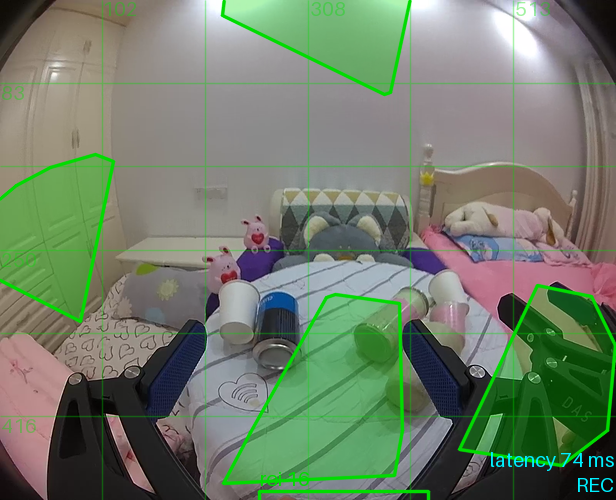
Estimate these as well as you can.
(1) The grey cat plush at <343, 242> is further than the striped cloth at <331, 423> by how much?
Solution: By about 82.3 centimetres.
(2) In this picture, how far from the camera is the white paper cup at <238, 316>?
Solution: The camera is 32.8 centimetres from the white paper cup at <238, 316>.
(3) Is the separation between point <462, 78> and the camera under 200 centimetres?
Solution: Yep
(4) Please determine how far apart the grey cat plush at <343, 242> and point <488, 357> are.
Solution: Somewhere around 81.3 centimetres.
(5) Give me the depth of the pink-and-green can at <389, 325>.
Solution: Estimated at 29.6 centimetres.
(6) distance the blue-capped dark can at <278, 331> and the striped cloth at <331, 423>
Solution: That's roughly 13.5 centimetres.
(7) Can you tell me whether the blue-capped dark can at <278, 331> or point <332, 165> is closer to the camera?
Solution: The blue-capped dark can at <278, 331>, it seems.
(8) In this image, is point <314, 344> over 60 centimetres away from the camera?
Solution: Nope
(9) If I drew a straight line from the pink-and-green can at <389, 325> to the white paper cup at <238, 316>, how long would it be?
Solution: I'd say 21.3 centimetres.
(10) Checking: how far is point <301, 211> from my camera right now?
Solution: It's about 118.3 centimetres away.
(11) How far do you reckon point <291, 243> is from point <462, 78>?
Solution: Just about 146.8 centimetres.
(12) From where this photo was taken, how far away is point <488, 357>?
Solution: That's 26.6 centimetres.
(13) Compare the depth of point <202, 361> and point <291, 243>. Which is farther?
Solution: Looks like point <291, 243>.
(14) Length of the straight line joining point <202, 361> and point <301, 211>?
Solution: 96.8 centimetres
